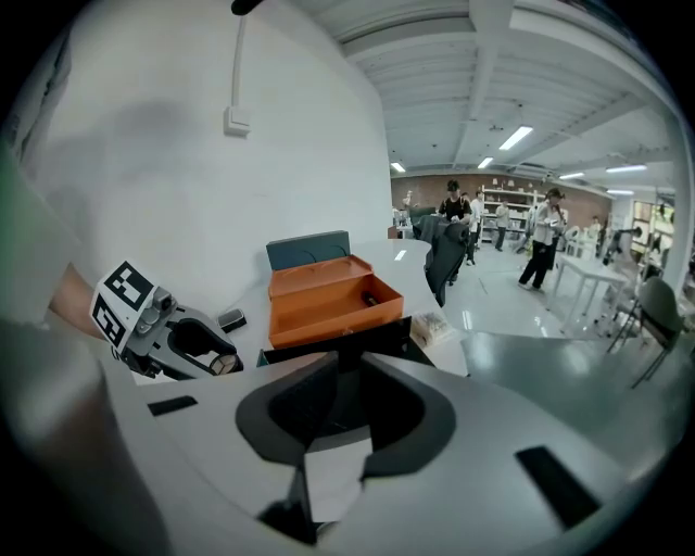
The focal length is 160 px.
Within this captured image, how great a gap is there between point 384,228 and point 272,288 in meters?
1.711

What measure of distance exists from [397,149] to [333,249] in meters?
4.443

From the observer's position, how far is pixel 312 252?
46.8 centimetres

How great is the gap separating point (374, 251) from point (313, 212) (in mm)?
367

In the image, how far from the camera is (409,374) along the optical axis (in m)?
0.074

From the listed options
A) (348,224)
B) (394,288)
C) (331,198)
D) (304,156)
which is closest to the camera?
(394,288)

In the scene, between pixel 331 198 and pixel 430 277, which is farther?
pixel 430 277

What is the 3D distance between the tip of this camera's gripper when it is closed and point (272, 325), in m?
0.201

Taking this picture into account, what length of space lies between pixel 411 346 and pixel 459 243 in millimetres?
1328

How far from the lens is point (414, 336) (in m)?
0.264

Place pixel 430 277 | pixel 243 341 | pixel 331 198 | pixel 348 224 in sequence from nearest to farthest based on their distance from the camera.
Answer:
pixel 243 341 → pixel 331 198 → pixel 348 224 → pixel 430 277

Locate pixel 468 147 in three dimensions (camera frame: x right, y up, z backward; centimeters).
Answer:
(274.0, 299.3, -267.5)

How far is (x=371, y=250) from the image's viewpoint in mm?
852

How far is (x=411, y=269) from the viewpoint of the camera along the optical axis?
545 millimetres

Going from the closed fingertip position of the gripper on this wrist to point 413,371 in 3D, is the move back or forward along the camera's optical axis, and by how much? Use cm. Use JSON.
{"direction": "back", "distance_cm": 3.1}

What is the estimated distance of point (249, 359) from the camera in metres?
0.246

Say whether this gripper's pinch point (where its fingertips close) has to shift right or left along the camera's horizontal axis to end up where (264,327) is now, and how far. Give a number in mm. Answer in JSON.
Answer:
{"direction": "left", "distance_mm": 180}

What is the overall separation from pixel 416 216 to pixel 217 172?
12.595 feet

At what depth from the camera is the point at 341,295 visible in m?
0.399

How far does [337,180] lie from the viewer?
93.5 cm

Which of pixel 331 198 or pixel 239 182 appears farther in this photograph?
pixel 331 198

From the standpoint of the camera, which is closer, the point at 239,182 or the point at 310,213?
the point at 239,182

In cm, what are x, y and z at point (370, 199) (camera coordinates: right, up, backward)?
(19.7, 71.5, -141.4)

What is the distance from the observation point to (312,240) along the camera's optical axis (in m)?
0.459

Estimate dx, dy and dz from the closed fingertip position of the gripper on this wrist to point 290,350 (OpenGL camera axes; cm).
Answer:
(-7.7, -5.1, -10.8)

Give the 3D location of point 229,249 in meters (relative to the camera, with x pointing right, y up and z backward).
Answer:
(-0.385, 0.090, -0.457)

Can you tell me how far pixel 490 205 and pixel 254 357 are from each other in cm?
585.8
